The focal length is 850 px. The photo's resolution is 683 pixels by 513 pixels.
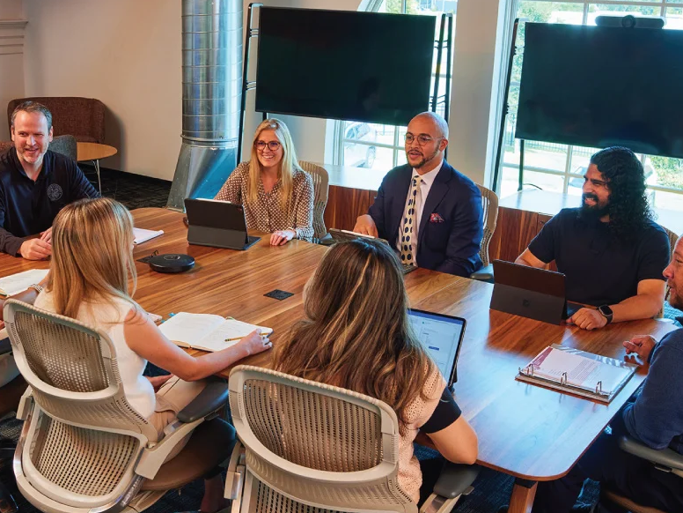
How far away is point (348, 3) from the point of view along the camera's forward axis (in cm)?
654

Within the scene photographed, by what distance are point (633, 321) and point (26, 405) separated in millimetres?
2104

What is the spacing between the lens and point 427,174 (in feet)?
13.4

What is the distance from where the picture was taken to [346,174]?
6191 millimetres

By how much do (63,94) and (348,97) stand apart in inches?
157

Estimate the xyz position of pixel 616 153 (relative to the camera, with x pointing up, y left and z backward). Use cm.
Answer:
(40, -108, -335)

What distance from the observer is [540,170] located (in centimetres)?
624

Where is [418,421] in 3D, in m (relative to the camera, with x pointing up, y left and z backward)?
(-0.40, -0.19, -2.05)

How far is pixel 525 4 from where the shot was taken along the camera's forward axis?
19.7 feet

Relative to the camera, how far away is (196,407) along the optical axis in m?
2.47

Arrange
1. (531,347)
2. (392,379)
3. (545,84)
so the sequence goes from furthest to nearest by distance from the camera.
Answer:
(545,84) → (531,347) → (392,379)

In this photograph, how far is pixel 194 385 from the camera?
267 centimetres

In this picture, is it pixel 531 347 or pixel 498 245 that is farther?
pixel 498 245

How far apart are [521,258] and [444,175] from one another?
64 cm

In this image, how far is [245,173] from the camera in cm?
434

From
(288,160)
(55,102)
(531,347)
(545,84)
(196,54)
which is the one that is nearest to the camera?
(531,347)

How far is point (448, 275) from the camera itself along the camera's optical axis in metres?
3.58

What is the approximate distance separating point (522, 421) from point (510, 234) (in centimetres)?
304

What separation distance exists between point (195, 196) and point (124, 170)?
6.90 feet

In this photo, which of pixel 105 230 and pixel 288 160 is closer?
pixel 105 230

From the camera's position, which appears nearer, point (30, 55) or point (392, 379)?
point (392, 379)

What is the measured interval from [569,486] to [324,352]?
124 centimetres

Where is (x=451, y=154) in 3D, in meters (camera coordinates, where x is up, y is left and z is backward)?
(0.75, -0.81, -6.25)
